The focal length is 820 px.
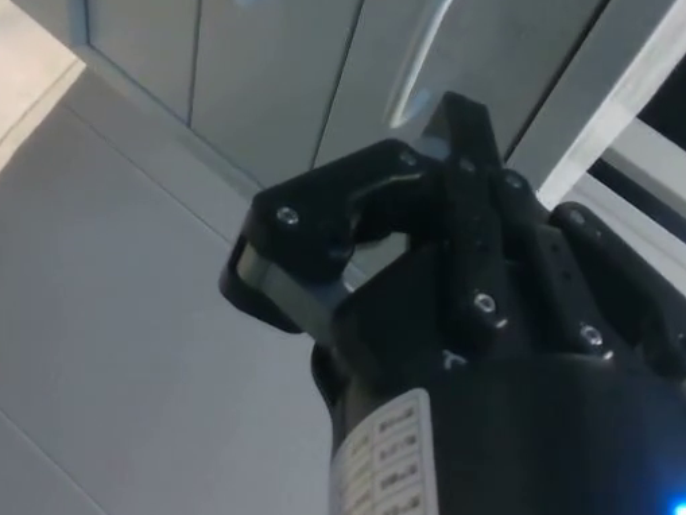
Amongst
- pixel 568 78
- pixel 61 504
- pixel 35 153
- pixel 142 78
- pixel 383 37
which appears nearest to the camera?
pixel 568 78

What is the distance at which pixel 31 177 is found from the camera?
1.24 meters

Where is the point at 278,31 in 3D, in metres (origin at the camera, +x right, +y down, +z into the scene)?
(-0.027, -0.094, 0.341)

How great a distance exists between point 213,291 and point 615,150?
2.575 ft

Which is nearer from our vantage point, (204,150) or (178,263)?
(204,150)

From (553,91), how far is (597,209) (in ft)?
3.00

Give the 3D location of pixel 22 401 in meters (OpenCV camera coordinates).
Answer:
(-0.454, 0.203, 1.173)

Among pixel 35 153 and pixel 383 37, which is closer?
pixel 383 37

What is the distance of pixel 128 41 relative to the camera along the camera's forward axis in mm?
425

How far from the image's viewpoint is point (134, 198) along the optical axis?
122.6 centimetres

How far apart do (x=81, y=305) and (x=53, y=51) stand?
2.207 feet

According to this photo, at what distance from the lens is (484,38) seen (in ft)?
0.89

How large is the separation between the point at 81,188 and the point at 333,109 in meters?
0.97

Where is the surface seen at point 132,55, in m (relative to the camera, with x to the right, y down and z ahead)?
(-0.110, -0.106, 0.431)

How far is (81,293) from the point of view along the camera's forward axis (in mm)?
1203

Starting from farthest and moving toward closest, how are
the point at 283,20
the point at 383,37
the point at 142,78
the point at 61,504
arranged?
the point at 61,504 → the point at 142,78 → the point at 283,20 → the point at 383,37

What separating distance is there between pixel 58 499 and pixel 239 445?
255mm

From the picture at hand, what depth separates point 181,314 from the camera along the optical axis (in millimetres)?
1198

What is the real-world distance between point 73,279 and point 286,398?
35.8cm

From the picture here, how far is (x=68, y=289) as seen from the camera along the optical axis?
120.5cm

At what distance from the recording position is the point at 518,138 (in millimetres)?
288

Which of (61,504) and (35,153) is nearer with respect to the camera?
(61,504)

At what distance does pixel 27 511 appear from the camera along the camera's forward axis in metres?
1.14
